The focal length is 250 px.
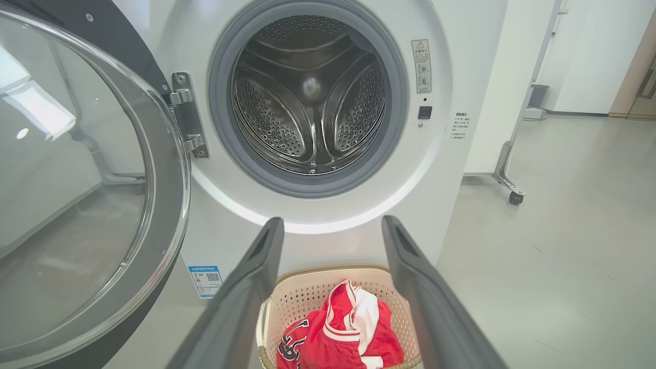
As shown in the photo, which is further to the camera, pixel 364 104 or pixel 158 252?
pixel 364 104

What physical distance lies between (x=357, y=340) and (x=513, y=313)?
48.0 centimetres

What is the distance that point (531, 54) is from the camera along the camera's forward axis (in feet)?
3.013

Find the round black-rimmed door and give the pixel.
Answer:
[66, 179]

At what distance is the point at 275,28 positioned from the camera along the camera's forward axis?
1.251ft

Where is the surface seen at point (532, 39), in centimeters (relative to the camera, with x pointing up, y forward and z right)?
(59.1, 89.2, 76.1)

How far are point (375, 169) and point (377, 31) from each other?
224 mm

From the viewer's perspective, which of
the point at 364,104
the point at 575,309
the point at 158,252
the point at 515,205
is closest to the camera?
the point at 158,252

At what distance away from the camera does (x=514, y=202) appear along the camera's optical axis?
1.055 metres

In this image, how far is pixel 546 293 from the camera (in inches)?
26.00

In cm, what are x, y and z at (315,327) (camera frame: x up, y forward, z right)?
(-23.2, 44.3, -2.3)

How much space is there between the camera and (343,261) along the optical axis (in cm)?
58.1

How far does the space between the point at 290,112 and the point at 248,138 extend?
0.306 feet

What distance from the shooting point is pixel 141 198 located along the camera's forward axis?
0.309m

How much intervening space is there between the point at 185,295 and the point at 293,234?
0.347m

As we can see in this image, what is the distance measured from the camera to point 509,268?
756mm

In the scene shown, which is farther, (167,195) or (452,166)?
(452,166)

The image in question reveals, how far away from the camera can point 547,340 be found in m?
0.547
